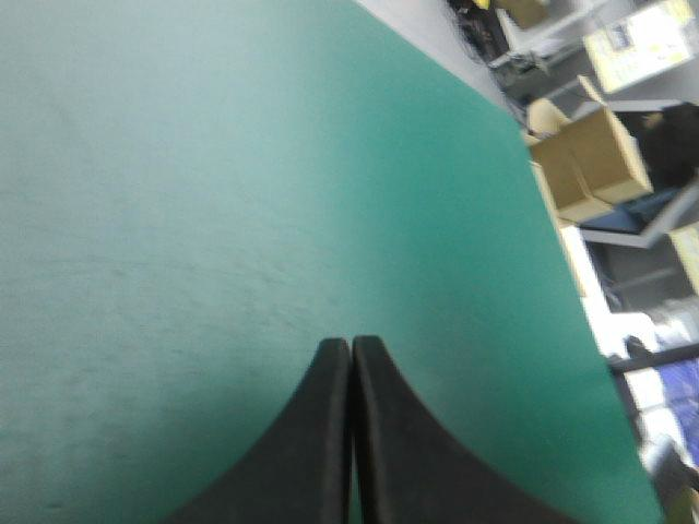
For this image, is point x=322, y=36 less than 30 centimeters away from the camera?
no

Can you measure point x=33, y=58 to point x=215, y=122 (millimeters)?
105 millimeters

